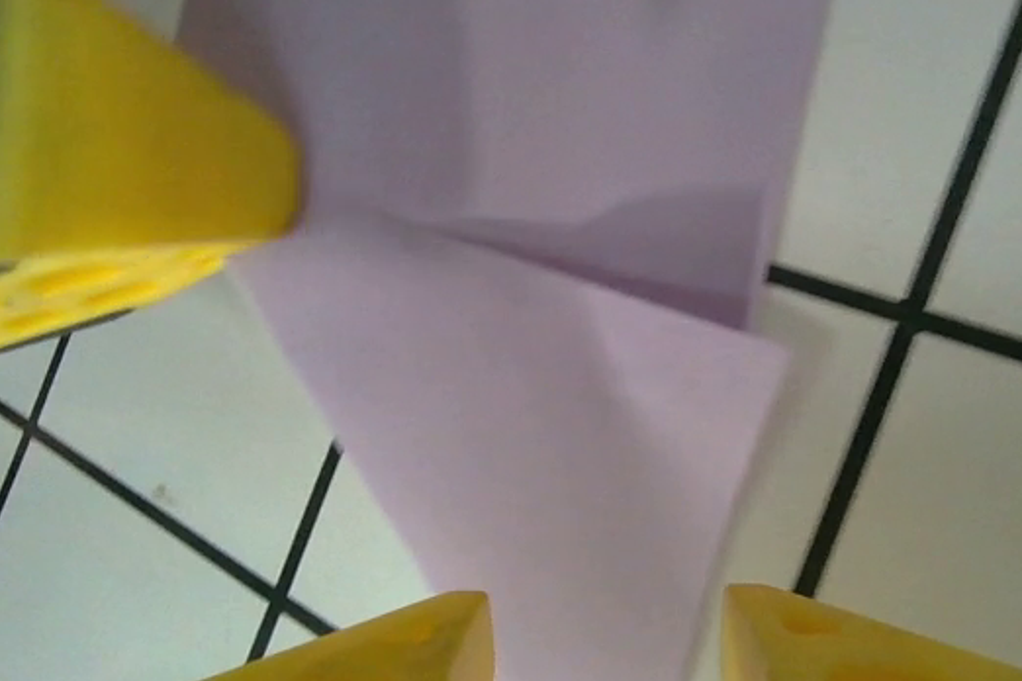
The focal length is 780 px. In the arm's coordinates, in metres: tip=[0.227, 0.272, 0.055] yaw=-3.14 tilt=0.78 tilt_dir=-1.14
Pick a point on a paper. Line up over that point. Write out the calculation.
Paper: pixel (537, 63)
Going straight down, the gripper lands at: (701, 596)
Offset right in the picture ≈ -0.027 m
Offset up in the picture ≈ 0.105 m
Picture right, in the arm's axes = (cos(yaw), sin(yaw)) = (cos(-3.14), sin(-3.14)) = (-1.000, -0.002)
Picture up, in the arm's axes = (-sin(yaw), cos(yaw)) = (0.002, -1.000)
Move = offset right · picture right + offset up · picture up = -0.027 · (-1.000, -0.002) + 0.105 · (0.002, -1.000) = (0.027, -0.105) m
Goal = tip + move = (0.227, 0.272) + (0.027, -0.105) = (0.254, 0.167) m
Length of the move = √(0.027² + (-0.105)²) = 0.108 m
Lined up before the move (within 0.02 m)? 0.108 ≥ 0.02, so no
